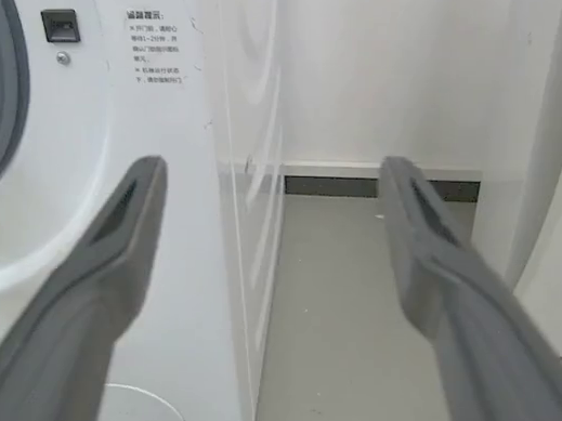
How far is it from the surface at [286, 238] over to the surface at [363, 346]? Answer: 0.248 m
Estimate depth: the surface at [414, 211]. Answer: 0.096 m
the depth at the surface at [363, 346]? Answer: 0.734 m
